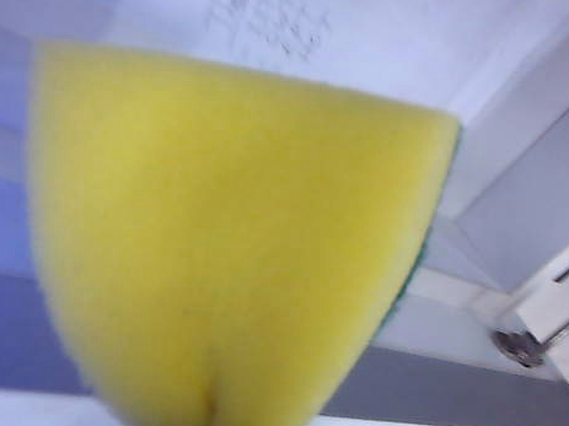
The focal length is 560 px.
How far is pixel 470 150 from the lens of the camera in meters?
0.322

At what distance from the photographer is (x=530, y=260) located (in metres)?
0.320

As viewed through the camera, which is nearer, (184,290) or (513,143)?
(184,290)

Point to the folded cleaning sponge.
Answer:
(235, 274)

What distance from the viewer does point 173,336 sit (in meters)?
0.092

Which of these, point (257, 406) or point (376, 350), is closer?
point (257, 406)

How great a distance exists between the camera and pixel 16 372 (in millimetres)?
134

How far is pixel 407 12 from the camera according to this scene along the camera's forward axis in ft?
0.816

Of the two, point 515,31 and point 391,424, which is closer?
point 391,424

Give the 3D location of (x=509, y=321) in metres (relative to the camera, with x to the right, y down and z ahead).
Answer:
(0.133, 0.064, 0.336)

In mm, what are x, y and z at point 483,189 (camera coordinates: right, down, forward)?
(123, -15, 348)

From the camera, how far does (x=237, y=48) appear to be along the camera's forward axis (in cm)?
23.6

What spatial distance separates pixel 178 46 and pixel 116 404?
0.169m

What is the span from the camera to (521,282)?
32.2 cm

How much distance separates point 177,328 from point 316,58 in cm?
18.5

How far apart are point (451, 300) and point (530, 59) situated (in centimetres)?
13.3

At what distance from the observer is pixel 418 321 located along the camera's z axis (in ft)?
0.907

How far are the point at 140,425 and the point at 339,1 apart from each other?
7.77 inches
